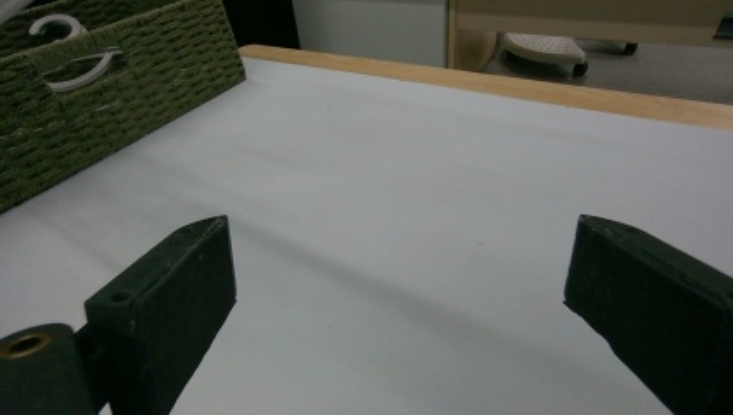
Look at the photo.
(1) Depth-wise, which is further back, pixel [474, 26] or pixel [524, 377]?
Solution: pixel [474, 26]
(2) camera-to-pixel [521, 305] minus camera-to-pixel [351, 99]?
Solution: -23.1 cm
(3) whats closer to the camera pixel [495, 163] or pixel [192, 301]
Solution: pixel [192, 301]
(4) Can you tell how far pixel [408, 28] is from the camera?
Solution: 150.0 cm
